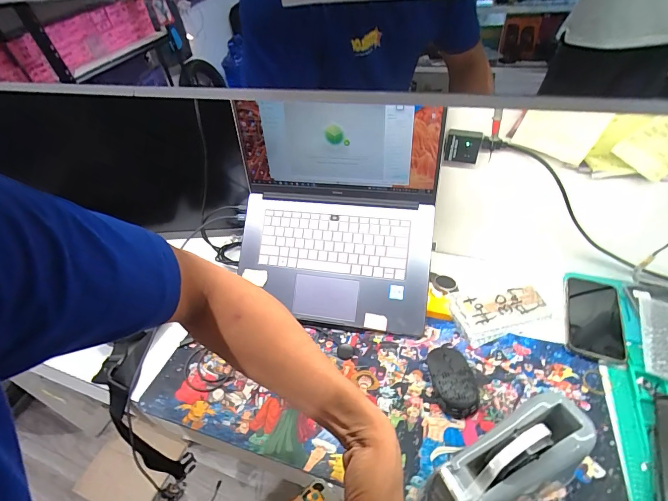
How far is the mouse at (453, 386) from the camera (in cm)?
54.5
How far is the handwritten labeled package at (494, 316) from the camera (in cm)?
62.6
